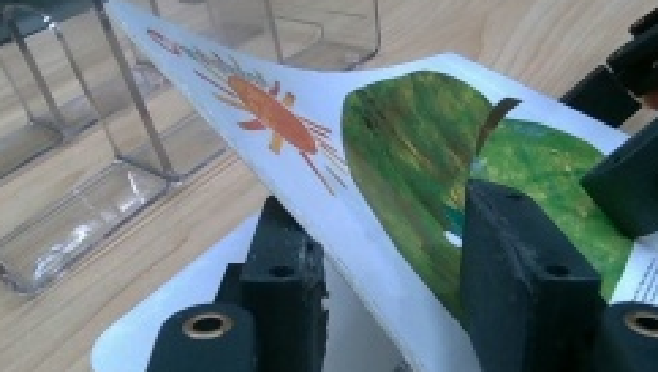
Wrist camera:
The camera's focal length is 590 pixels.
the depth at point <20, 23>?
roughly 275 mm
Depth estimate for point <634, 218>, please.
roughly 164 mm
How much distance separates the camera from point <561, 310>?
roughly 71 mm
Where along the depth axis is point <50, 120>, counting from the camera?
roughly 337 mm
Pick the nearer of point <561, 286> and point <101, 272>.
point <561, 286>
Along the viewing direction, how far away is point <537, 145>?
roughly 196 mm
